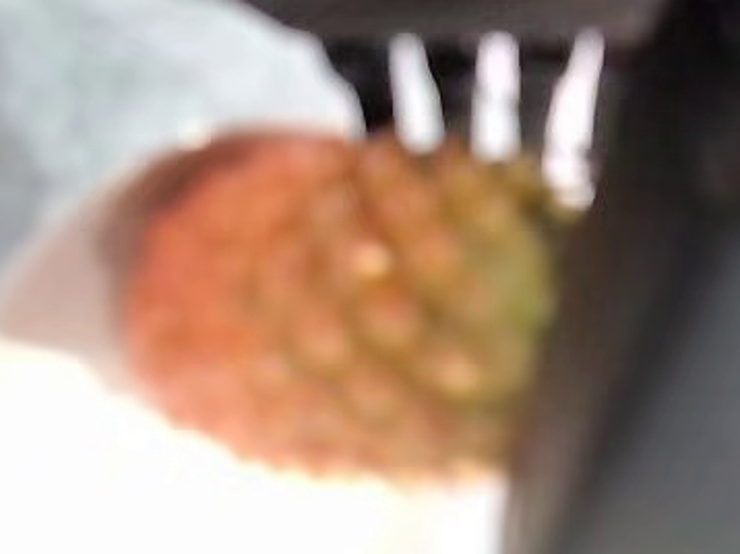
Relative to the camera, is the surface at column 73, row 294 farther off than the surface at column 449, row 323? Answer in JSON. -> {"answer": true}
how far behind the surface at column 503, row 528, depth-wise, is the surface at column 85, row 437? Give it in centimeters. Answer in JSON. -> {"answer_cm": 5.9}
is the surface at column 604, row 552 behind the surface at column 89, row 443 depth-wise
Answer in JSON. -> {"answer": false}
